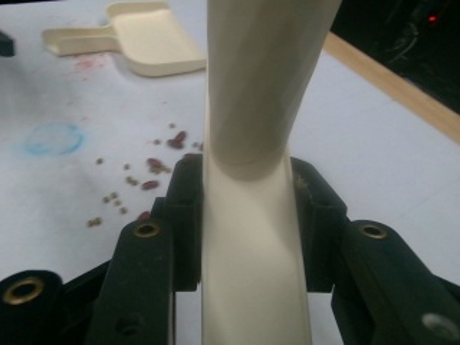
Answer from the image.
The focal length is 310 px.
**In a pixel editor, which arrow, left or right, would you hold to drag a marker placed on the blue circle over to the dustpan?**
Right.

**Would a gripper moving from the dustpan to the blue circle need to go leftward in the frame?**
Yes.

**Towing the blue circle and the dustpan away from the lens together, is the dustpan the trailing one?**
No.

